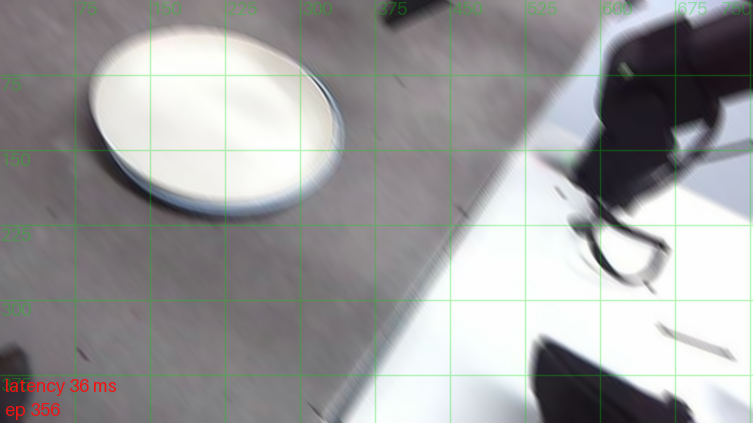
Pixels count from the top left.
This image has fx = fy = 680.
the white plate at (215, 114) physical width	20.4 centimetres
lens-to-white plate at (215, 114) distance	59.6 centimetres
